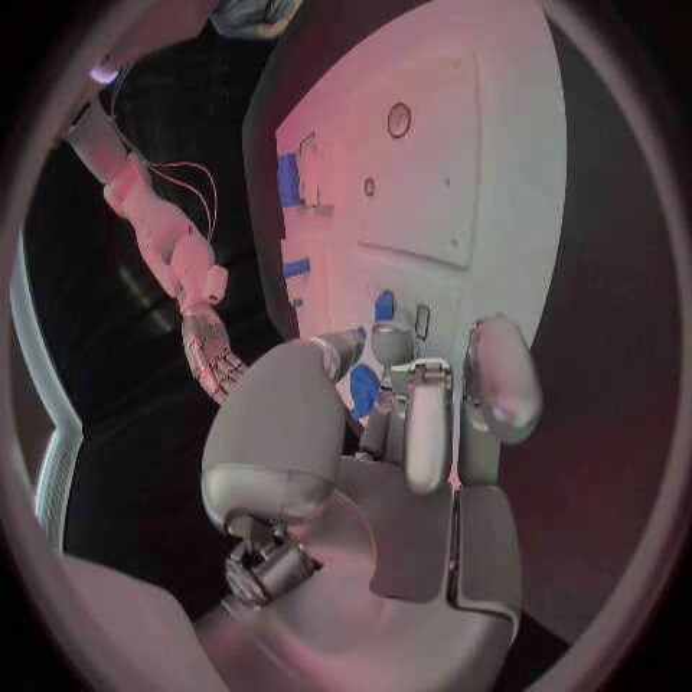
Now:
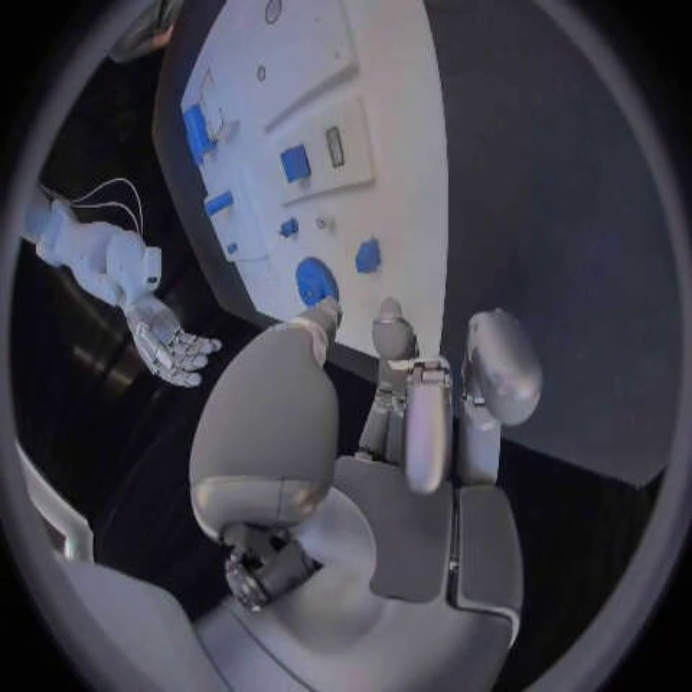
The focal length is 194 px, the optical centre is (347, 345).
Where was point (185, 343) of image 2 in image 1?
[229, 363]
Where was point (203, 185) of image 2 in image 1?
[284, 227]
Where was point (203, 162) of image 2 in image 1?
[288, 209]
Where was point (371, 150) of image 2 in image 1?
[452, 344]
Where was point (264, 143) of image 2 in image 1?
[354, 251]
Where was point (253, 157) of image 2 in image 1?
[339, 252]
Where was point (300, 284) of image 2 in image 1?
[354, 388]
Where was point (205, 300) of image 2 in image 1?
[255, 297]
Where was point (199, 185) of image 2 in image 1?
[279, 220]
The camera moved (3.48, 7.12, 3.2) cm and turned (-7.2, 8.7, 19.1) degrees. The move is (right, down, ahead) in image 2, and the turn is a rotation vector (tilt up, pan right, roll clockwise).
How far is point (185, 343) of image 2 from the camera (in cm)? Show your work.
Match in image 1: (229, 363)
Lens distortion: too large to triangulate
Depth by eye ≈ 27.8 cm
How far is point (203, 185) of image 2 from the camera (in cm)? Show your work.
Match in image 1: (284, 227)
Lens distortion: too large to triangulate
Depth by eye ≈ 25.2 cm
